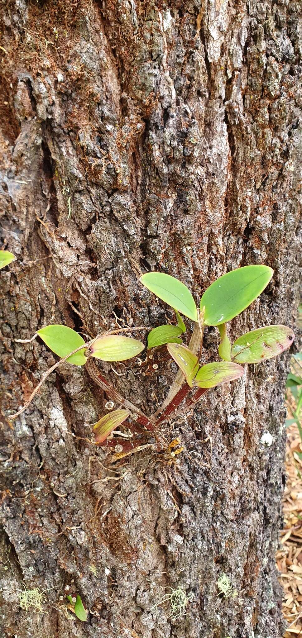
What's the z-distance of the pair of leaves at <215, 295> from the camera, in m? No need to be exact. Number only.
0.37

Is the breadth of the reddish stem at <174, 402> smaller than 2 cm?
Yes.

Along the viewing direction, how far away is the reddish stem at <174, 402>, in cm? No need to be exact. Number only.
42

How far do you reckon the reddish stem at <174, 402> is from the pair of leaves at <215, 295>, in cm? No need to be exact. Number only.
11

